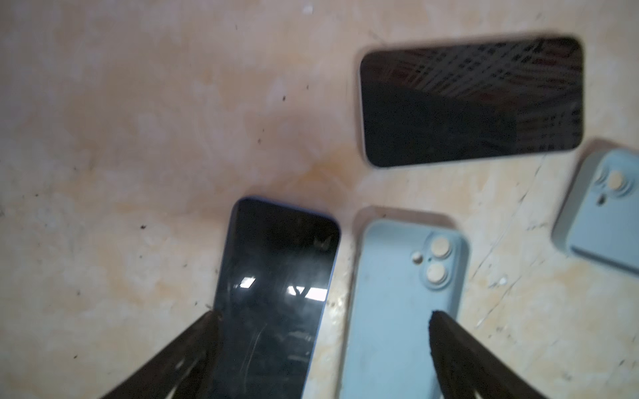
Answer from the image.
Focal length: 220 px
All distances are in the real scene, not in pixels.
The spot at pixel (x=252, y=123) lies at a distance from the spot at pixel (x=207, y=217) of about 6.6 centimetres.
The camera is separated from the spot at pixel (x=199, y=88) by 14.4 centimetres.
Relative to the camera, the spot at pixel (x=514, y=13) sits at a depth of 15.1 centimetres.
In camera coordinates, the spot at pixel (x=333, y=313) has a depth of 16.2 centimetres.
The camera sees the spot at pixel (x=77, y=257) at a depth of 14.8 centimetres.
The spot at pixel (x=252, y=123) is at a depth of 14.7 centimetres.
